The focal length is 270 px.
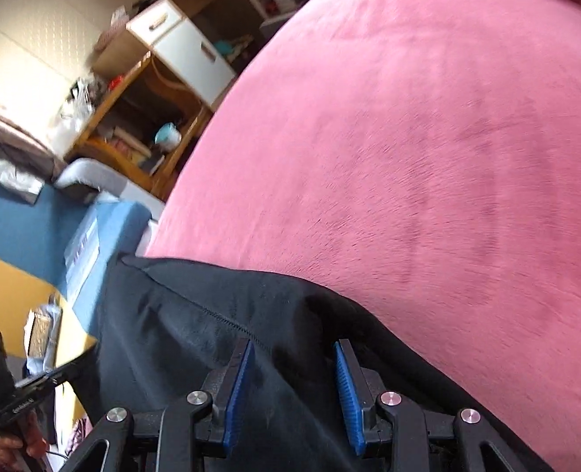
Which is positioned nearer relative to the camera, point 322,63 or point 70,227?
point 322,63

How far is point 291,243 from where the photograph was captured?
0.171m

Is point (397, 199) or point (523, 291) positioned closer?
point (523, 291)

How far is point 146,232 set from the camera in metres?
0.738

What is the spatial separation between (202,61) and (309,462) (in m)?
1.547

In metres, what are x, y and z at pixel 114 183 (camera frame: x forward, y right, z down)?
(0.686, -0.524, -0.176)

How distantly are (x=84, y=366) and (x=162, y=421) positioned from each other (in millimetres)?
298

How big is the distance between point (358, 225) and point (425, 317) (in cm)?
6.3

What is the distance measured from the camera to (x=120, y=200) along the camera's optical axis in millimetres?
734

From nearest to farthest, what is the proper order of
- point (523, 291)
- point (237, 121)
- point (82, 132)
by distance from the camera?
point (523, 291)
point (237, 121)
point (82, 132)

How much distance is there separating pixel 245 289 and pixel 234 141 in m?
0.158

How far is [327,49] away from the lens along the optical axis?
260 millimetres

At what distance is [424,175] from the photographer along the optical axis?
5.59 inches

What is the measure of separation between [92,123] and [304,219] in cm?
104.4

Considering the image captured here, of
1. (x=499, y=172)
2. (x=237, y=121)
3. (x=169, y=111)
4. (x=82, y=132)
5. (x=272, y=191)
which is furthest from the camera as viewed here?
(x=169, y=111)

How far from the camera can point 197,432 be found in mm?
57

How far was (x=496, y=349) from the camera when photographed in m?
0.088

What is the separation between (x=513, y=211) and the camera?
4.21 inches

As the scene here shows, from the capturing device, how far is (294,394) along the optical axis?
10.8 centimetres

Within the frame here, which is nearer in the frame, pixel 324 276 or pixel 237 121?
pixel 324 276

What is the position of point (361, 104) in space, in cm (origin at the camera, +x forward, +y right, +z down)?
(19.2, 5.5, -10.6)

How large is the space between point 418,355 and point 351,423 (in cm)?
5.2

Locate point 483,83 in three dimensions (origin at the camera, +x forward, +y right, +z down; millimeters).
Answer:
(147, 148, -127)
